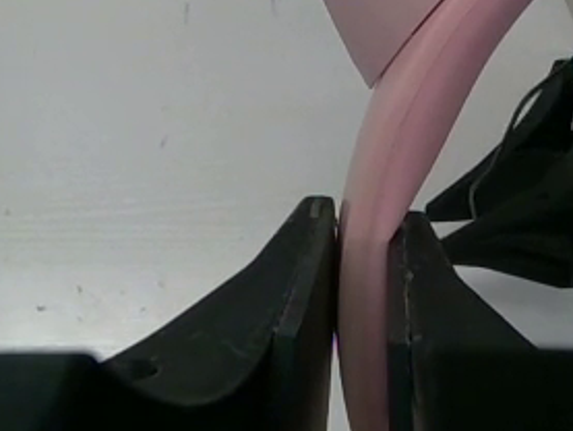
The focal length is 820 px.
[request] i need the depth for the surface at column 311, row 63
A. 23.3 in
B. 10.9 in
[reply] A. 23.3 in
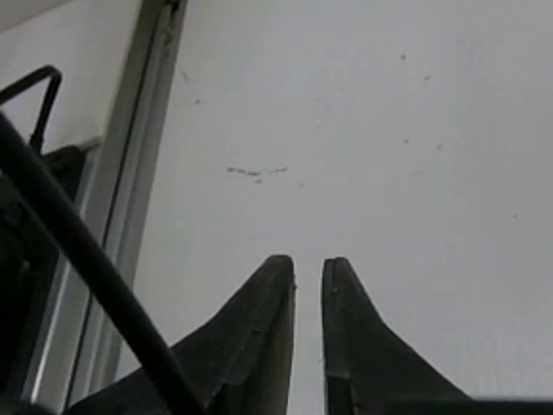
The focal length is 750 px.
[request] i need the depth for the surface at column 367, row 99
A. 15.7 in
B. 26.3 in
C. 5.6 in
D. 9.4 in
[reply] A. 15.7 in
